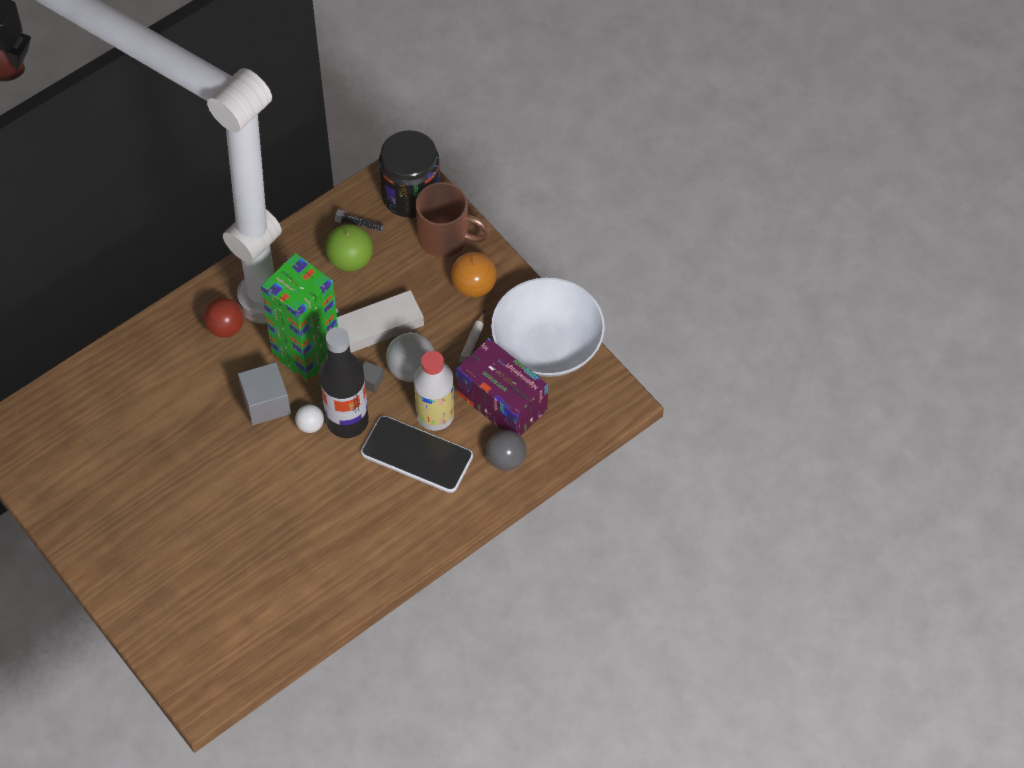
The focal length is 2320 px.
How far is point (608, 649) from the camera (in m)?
3.927
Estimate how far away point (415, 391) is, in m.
3.195
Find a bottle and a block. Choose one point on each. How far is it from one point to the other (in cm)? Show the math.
Bottle: at (343, 387), depth: about 312.8 cm
Block: at (372, 376), depth: about 326.8 cm
Gap across the image: about 3.4 cm
Depth gap = 326.8 - 312.8 = 14.0 cm
Straight-line distance = sqrt(gap across the image^2 + depth gap^2) = sqrt(3.4^2 + 14.0^2) = 14.4 cm
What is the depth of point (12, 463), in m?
3.231
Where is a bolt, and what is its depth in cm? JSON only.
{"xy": [357, 221], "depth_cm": 341.3}
